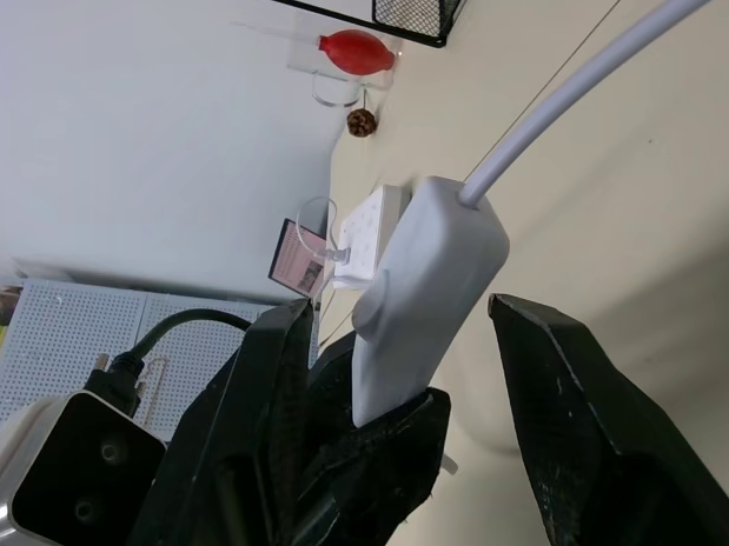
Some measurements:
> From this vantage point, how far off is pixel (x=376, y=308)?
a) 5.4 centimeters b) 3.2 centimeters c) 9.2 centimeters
c
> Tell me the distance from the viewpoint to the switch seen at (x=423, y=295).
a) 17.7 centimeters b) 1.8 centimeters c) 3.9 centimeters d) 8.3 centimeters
d
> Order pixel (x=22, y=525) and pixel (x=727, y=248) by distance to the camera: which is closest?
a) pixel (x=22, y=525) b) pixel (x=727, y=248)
a
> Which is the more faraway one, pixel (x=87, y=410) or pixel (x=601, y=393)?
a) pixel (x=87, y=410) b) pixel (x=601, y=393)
a
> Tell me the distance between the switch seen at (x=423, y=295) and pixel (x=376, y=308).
1.3 centimeters
